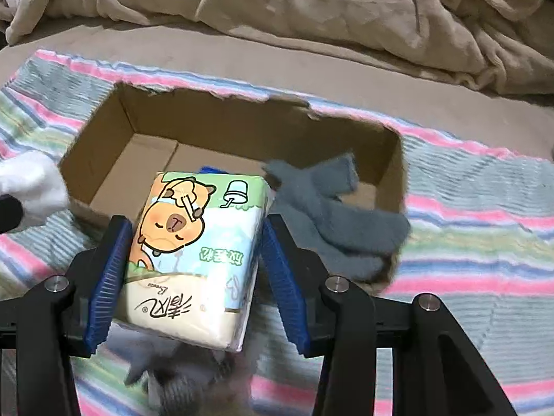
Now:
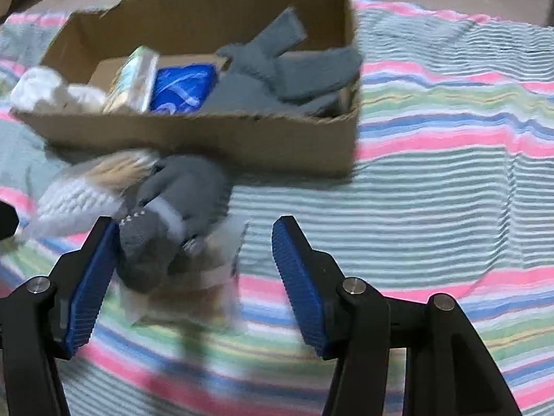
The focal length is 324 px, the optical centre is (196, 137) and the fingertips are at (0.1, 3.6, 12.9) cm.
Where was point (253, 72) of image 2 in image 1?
[303, 206]
